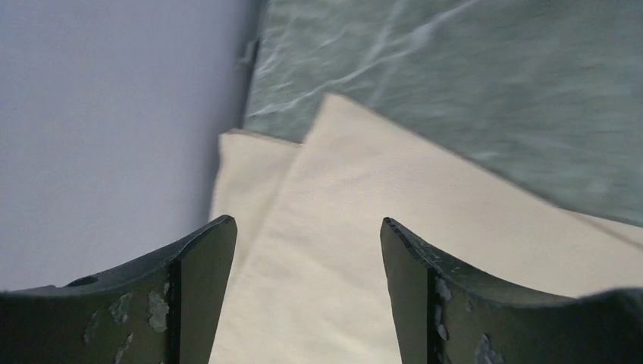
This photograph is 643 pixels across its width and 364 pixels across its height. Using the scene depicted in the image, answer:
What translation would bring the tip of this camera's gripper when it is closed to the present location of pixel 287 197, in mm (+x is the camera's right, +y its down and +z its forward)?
(-24, -5, 150)

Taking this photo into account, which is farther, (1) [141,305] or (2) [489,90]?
(2) [489,90]

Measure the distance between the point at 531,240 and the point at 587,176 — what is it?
58 mm

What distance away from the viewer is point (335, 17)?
0.887 feet

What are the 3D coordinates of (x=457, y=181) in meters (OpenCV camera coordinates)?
(0.106, -0.002, 0.253)

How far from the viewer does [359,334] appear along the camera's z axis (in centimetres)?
29.0

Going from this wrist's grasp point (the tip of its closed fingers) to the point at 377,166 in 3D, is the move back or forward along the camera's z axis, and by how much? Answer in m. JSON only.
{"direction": "forward", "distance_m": 0.122}

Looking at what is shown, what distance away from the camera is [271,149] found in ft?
0.983

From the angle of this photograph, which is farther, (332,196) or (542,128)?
(332,196)

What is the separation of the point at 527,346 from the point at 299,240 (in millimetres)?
256

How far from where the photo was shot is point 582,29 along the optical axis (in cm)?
21.9

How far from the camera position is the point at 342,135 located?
278 mm

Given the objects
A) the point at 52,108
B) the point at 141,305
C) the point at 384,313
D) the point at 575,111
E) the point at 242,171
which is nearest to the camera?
the point at 141,305

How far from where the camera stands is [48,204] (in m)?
0.192

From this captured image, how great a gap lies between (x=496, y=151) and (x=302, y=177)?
15.6 centimetres

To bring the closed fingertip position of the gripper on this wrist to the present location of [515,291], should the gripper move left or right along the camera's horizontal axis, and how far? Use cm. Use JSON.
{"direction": "right", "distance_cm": 4.7}

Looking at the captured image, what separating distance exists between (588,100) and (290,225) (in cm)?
24.6

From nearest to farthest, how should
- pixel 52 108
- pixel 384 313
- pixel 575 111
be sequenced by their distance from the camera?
pixel 52 108, pixel 575 111, pixel 384 313

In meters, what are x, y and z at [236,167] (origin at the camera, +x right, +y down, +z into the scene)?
(-0.080, -0.015, 0.312)

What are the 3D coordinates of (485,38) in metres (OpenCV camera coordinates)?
(0.121, -0.107, 0.238)

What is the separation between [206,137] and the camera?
0.312 metres

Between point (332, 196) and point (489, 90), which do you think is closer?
point (489, 90)

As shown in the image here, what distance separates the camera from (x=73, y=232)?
211 millimetres

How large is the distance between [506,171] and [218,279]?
217mm

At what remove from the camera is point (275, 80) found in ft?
0.958

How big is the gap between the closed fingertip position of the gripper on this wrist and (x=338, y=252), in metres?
0.147
